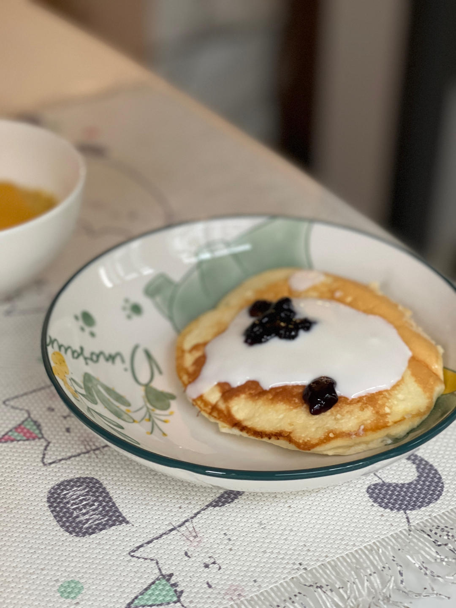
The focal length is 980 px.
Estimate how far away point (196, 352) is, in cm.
46.4
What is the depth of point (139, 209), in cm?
61.2
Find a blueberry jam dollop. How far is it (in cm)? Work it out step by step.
Pixel: (274, 321)
Edge pixels: (248, 325), (313, 321)
Size in the image = sqrt((313 - 248)^2 + (325 - 321)^2) = 65 px
Actual size ≈ 3.0 cm
Distance from the camera = focal length * actual size / size in the image = 980 * 3.0 / 65 = 45.2 cm
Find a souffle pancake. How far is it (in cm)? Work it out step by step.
Pixel: (309, 363)
Edge pixels: (176, 348), (443, 377)
Size in the image = sqrt((443 - 176)^2 + (377 - 348)^2) = 269 px
Actual size ≈ 12.0 cm
Distance from the camera = focal length * actual size / size in the image = 980 * 12.0 / 269 = 43.7 cm
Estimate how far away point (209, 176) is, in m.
0.647
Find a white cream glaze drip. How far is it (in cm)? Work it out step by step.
Pixel: (310, 352)
Edge pixels: (206, 360), (407, 347)
Size in the image = sqrt((407 - 206)^2 + (360 - 347)^2) = 201 px
Actual size ≈ 9.0 cm
Distance from the camera = focal length * actual size / size in the image = 980 * 9.0 / 201 = 43.9 cm
